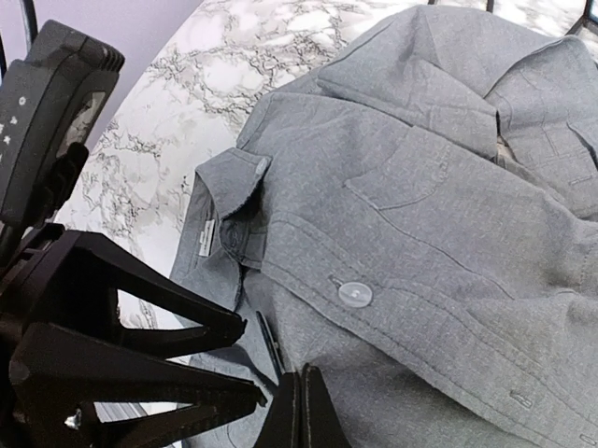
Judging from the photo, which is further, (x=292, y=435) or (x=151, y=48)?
(x=151, y=48)

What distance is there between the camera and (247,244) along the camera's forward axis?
21.9 cm

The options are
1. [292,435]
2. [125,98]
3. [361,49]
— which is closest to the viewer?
[292,435]

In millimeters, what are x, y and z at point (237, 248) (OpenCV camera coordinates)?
(-37, 19, 221)

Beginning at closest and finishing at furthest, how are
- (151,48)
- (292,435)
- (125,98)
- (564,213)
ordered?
(292,435), (564,213), (125,98), (151,48)

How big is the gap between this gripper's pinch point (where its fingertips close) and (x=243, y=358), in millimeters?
105

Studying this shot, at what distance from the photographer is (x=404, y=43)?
0.708ft

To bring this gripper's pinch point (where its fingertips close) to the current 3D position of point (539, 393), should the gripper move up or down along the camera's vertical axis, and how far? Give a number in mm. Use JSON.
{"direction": "down", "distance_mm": 17}

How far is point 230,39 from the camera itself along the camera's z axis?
1.256 feet

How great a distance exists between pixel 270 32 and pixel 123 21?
30.5 centimetres

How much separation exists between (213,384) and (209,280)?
0.152 meters

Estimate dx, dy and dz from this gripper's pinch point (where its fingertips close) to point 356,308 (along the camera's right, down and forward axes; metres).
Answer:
(0.029, -0.012, 0.049)

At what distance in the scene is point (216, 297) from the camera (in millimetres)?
231

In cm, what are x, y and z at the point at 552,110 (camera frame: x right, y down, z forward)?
(20.5, -8.7, 18.5)

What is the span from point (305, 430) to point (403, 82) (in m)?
0.224

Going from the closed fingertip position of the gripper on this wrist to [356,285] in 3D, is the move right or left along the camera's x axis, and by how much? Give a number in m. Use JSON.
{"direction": "right", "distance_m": 0.030}

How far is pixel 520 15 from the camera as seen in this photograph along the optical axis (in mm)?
227

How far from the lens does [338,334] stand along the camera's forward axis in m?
0.140

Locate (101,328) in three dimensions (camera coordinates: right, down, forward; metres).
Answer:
(-0.084, 0.047, 0.120)

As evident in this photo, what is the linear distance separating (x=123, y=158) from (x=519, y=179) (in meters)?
0.439

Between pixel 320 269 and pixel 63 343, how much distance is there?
0.386ft

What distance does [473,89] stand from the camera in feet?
0.668

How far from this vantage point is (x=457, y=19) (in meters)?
0.208

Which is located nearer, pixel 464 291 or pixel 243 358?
pixel 464 291

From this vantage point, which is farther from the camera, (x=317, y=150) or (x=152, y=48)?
(x=152, y=48)

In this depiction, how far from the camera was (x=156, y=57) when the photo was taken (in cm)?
45.7

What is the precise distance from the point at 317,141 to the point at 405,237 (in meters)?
0.084
